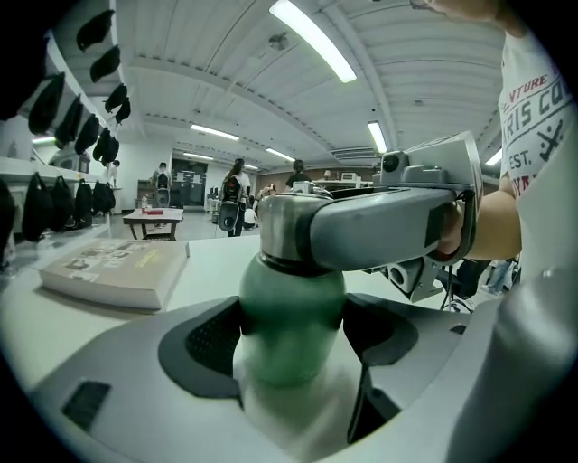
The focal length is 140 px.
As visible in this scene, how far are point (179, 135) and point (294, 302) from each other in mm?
5792

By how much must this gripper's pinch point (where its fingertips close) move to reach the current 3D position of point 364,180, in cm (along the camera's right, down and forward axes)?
(227.1, -159.0, 364.8)

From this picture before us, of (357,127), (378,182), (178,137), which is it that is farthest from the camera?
(178,137)

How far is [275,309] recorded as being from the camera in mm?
77

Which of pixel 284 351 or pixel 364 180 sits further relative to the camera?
pixel 364 180

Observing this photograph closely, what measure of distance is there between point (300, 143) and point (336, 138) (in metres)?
1.142

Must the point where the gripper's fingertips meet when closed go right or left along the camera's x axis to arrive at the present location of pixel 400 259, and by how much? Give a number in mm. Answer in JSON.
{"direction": "right", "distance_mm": 42}

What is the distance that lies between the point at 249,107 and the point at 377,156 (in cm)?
352.1

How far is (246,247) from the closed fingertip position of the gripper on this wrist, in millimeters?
316

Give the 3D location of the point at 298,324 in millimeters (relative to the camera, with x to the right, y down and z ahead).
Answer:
(5, 61, 78)

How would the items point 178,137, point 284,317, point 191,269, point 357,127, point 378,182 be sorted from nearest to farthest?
point 284,317 → point 378,182 → point 191,269 → point 357,127 → point 178,137

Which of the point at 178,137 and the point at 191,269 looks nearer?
the point at 191,269

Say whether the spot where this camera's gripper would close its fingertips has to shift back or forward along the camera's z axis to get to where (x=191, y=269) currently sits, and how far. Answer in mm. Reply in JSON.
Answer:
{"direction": "forward", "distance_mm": 112}

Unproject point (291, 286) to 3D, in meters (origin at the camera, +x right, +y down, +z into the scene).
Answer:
(0.001, 0.033, 0.077)

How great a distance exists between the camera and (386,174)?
106 mm

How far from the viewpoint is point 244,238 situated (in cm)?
47.0

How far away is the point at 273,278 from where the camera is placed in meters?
0.080

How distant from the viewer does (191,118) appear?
2.418m

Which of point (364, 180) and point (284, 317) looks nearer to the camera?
point (284, 317)

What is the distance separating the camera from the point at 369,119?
2.074 m

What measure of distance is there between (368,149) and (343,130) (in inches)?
39.87

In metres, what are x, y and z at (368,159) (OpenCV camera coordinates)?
(2.327, -2.120, 3.495)

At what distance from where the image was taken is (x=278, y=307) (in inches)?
3.03

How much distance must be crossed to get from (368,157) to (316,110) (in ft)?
7.026

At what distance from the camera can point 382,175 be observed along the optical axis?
0.111 metres

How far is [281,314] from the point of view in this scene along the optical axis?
0.077m

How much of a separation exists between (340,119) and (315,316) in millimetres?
3499
